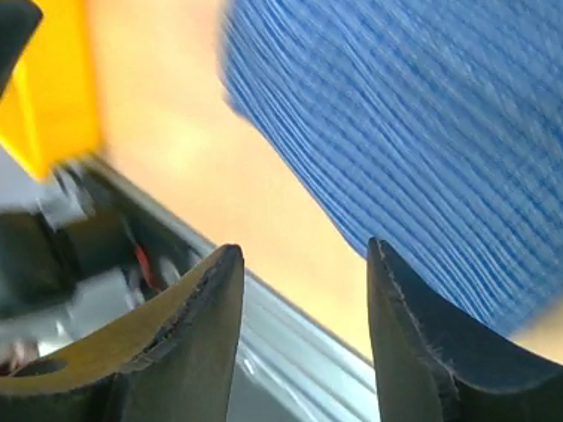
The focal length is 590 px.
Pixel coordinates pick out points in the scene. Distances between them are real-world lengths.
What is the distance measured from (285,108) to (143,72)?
0.236 meters

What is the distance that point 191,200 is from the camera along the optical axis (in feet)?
1.510

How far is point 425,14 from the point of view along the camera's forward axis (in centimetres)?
18.1

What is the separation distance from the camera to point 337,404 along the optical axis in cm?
38.9

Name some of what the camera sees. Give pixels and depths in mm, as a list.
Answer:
- shirt (516, 70): 164 mm

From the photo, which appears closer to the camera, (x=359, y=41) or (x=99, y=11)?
(x=359, y=41)

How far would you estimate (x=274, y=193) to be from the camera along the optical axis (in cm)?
36.8

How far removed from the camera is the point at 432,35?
0.182 m

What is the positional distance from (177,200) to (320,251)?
0.170 meters

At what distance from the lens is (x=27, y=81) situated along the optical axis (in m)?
0.503

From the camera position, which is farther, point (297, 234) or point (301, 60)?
point (297, 234)

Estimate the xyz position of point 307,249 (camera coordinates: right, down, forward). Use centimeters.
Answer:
(1.6, 2.3, 36.0)

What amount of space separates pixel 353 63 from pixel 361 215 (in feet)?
0.197

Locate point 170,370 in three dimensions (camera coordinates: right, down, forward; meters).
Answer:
(-0.015, 0.022, 0.083)

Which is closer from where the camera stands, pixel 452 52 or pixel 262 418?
pixel 452 52

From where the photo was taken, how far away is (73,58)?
0.517 meters

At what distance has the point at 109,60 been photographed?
500mm

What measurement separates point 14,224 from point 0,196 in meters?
0.329
